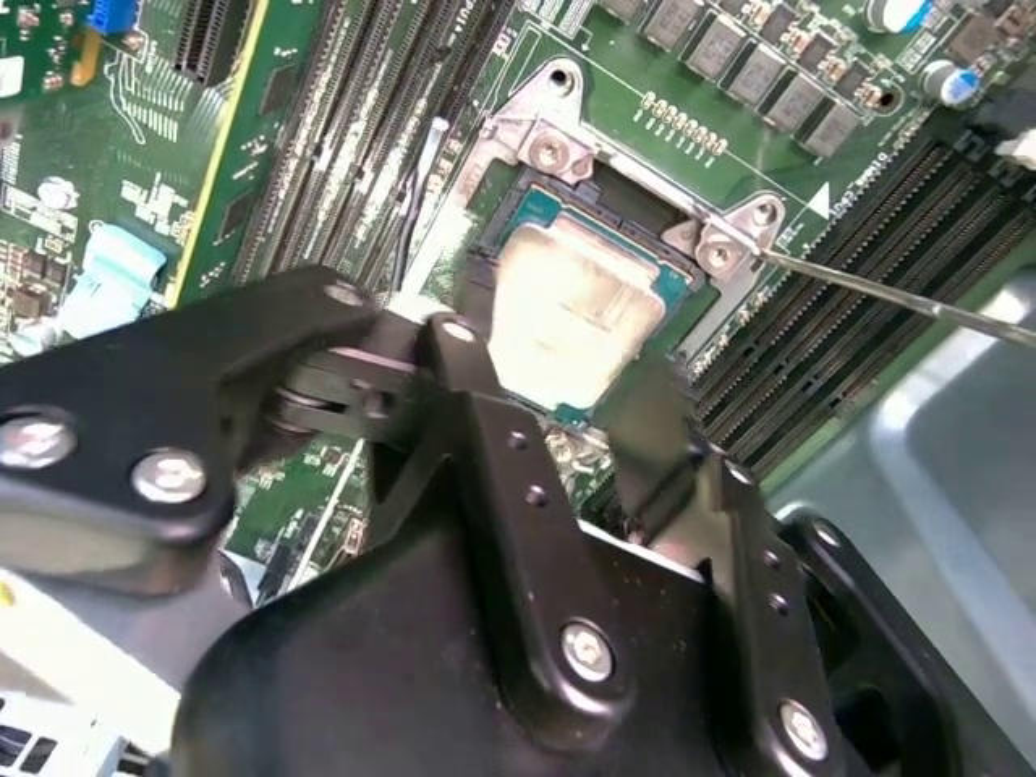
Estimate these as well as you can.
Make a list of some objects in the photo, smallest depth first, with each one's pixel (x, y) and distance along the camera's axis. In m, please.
1. thin metal rod: [981, 324]; 0.097 m
2. black expansion slot: [211, 31]; 0.125 m
3. cylindrical capacitor: [954, 86]; 0.125 m
4. black expansion slot: [342, 26]; 0.130 m
5. green motherboard: [617, 161]; 0.138 m
6. thin metal rod: [437, 133]; 0.142 m
7. black expansion slot: [944, 212]; 0.146 m
8. cylindrical capacitor: [55, 193]; 0.154 m
9. cylindrical capacitor: [31, 339]; 0.171 m

